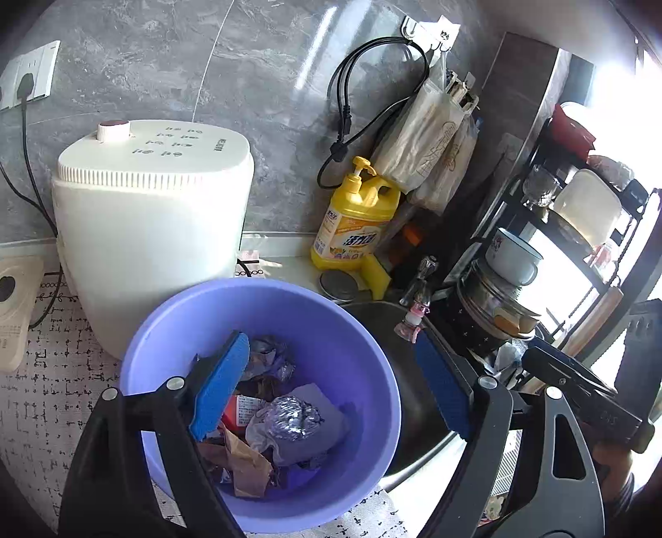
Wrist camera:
(1) How far away does the surface at (451, 368) sit from the point where this was shot?
1: 8.7 centimeters
2: 26.2 centimeters
3: 15.1 centimeters
Solution: 1
(2) Give me the range from the camera to the surface at (275, 328).
1: 8.1 centimeters
2: 13.8 centimeters
3: 23.5 centimeters
Solution: 3
(3) What depth does the camera see the surface at (296, 412) at?
1: 11.5 centimeters
2: 7.2 centimeters
3: 18.3 centimeters
4: 29.0 centimeters
Solution: 3
(4) How far away does the surface at (204, 425) sit from the point where this was shot?
1: 4.6 centimeters
2: 9.0 centimeters
3: 6.4 centimeters
4: 3.3 centimeters
Solution: 3
(5) If you measured from the camera, would the surface at (255, 93) or the surface at (331, 417) be closer?
1: the surface at (331, 417)
2: the surface at (255, 93)
Solution: 1
(6) Could you estimate how far the surface at (197, 334) is from the camera?
1: 19.6 centimeters
2: 40.4 centimeters
Solution: 1
(7) What's the spatial distance between the surface at (451, 368) and the surface at (197, 334)?
1: 19.8 centimeters
2: 79.4 centimeters
3: 39.6 centimeters
Solution: 1
(8) Any idea how far the surface at (204, 425) is from the surface at (275, 328)?
1: 17.2 centimeters
2: 5.9 centimeters
3: 10.1 centimeters
Solution: 1
